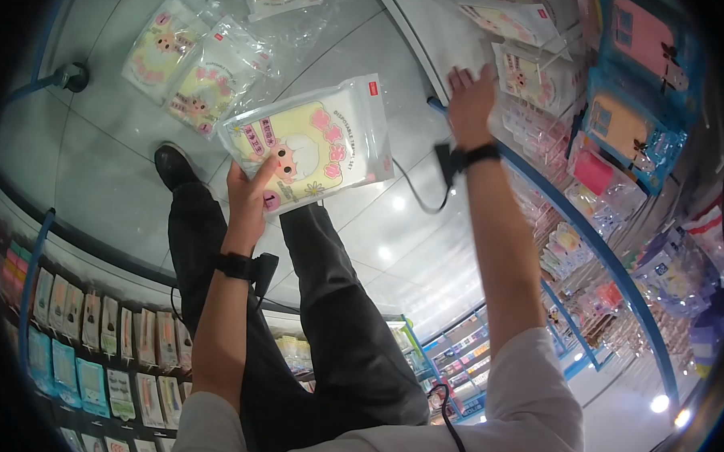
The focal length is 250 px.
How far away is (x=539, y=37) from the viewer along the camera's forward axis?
0.918ft

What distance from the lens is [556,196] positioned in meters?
0.460

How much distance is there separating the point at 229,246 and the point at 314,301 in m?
0.236

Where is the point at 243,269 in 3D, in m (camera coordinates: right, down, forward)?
(-0.180, 0.067, 0.343)

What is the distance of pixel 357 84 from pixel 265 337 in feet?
1.678

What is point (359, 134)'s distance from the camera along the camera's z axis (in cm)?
36.6

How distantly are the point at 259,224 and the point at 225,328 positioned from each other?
0.569ft

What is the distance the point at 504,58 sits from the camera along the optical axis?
18.48 inches

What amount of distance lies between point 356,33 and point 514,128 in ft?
1.827

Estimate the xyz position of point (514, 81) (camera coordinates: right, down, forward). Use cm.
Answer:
(43.2, -40.4, 51.0)

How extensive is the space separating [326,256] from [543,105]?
0.702 metres

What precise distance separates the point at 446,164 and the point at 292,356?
1316mm

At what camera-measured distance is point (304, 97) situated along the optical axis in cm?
31.6

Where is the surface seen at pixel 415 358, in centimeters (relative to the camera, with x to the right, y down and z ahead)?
(61.7, 157.6, 257.3)

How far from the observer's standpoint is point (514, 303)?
243mm

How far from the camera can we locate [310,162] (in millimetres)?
353

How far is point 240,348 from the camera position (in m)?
0.327

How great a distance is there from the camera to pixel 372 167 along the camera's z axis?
407 mm
